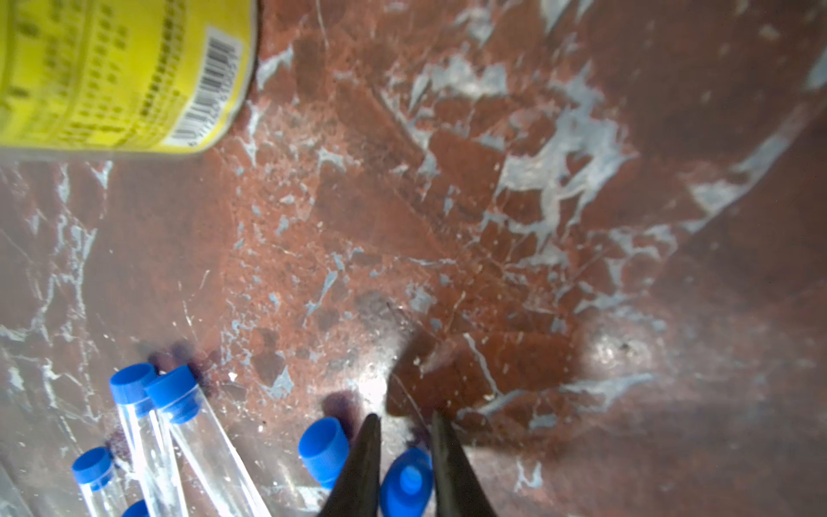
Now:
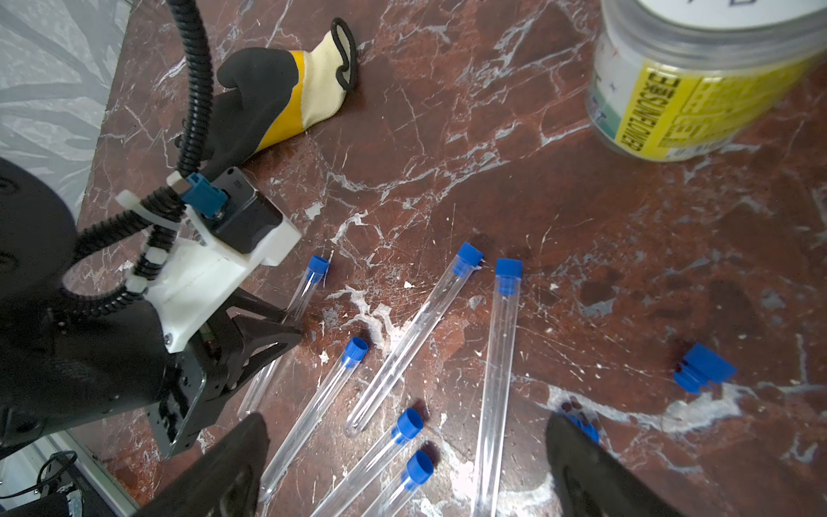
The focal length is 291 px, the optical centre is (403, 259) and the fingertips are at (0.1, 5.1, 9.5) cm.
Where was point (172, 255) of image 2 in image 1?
out of view
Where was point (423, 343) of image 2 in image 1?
[184, 484]
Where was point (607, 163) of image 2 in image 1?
[171, 178]
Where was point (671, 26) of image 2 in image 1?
out of view
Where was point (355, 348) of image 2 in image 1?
out of view
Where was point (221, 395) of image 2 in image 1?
out of view
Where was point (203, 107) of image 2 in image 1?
out of view
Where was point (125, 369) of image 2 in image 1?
out of view
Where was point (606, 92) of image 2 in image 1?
out of view
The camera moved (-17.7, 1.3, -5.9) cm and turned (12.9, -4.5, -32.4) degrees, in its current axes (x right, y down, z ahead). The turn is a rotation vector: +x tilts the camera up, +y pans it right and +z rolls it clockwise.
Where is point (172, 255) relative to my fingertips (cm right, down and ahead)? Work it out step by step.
In image 1: out of view, so can't triangulate
Depth ≈ 15.8 cm
Right of the camera = (x − centre x) × depth / focal length = (172 − 403) × 15.8 / 291 = -12.5 cm
Down from the camera = (y − centre y) × depth / focal length = (255 − 259) × 15.8 / 291 = -0.2 cm
From the fingertips = (right, down, depth) − fingertips = (-12.5, -0.2, 15.8) − (0.1, 5.1, 9.5) = (-12.6, -5.3, 6.3) cm
If I closed now, would that point be between the fingertips? no
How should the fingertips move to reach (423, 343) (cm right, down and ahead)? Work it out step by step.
In image 1: (184, 484)
Lens distortion: small
Without the rotation = (184, 484) rotated by (-12.9, 4.5, 32.4) degrees = (77, 408)
Disparity in x = 77 − 423 = -346 px
Pixels from centre = 77 − 403 = -326 px
Depth = (focal length × move right − pixels from centre × move ahead) / disparity = (291 × (-17.7) − (-326) × (-5.9)) / (-346) = (-5150.7 − 1923.4) / (-346) = -7074.1 / (-346) = 20.4 cm
Right of the camera ≈ 1.4 cm
Down from the camera ≈ 5.4 cm
From the fingertips = (right, down, depth) − fingertips = (1.4, 5.4, 20.4) − (0.1, 5.1, 9.5) = (1.3, 0.3, 10.9) cm
If I closed now, would that point be between the fingertips? no
